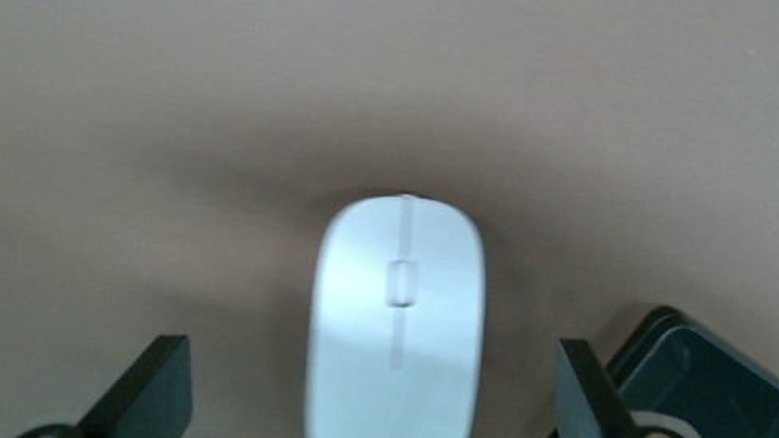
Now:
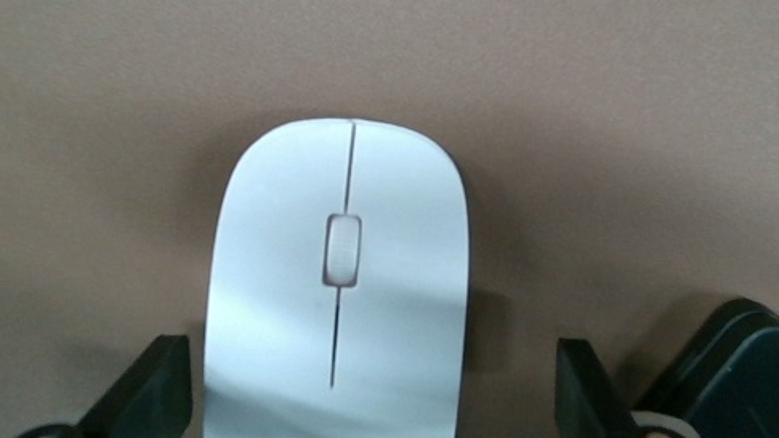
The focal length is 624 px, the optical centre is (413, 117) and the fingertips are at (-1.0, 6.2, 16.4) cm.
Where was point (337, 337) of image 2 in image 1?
[395, 339]
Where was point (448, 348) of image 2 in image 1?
[469, 345]
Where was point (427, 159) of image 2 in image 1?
[456, 224]
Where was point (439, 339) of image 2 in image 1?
[464, 339]
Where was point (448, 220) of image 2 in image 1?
[469, 262]
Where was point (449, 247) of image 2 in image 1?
[470, 280]
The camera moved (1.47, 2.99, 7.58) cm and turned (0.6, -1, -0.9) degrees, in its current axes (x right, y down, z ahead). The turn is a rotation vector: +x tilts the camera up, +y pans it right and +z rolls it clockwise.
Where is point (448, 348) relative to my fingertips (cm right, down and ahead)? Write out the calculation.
In image 1: (469, 345)
Lens distortion: small
Without the rotation = (469, 345) rotated by (-0.6, 1, 0.9) degrees = (477, 354)
Parallax in x = 477 − 448 = 29 px
Pixels from centre = 477 − 413 = 64 px
Depth = (focal length × move right − pixels from centre × move ahead) ÷ parallax = (624 × 1.47 − 64 × 7.58) ÷ 29 = (917.28 − 485.12) ÷ 29 = 432.16 ÷ 29 = 14.9 cm
Right of the camera = (x − centre x) × depth ÷ focal length = (448 − 413) × 14.9 ÷ 624 = 0.8 cm
Down from the camera = (y − centre y) × depth ÷ focal length = (348 − 117) × 14.9 ÷ 624 = 5.5 cm
From the fingertips = (right, down, depth) − fingertips = (0.8, 5.5, 14.9) − (-1.0, 6.2, 16.4) = (1.8, -0.7, -1.5) cm
Would closing now pinch that exact spot? yes
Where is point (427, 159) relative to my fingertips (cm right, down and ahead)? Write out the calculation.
In image 1: (456, 224)
Lens distortion: small
Without the rotation = (456, 224) rotated by (-0.6, 1, 0.9) degrees = (465, 232)
Parallax in y = 232 − 159 = 73 px
Pixels from centre = 232 − 117 = 115 px
Depth = (focal length × move down − pixels from centre × move ahead) ÷ parallax = (624 × 2.99 − 115 × 7.58) ÷ 73 = (1865.76 − 871.7) ÷ 73 = 994.06 ÷ 73 = 13.6 cm
Right of the camera = (x − centre x) × depth ÷ focal length = (427 − 413) × 13.6 ÷ 624 = 0.3 cm
Down from the camera = (y − centre y) × depth ÷ focal length = (159 − 117) × 13.6 ÷ 624 = 0.9 cm
From the fingertips = (right, down, depth) − fingertips = (0.3, 0.9, 13.6) − (-1.0, 6.2, 16.4) = (1.3, -5.3, -2.8) cm
Would closing now pinch that exact spot? no
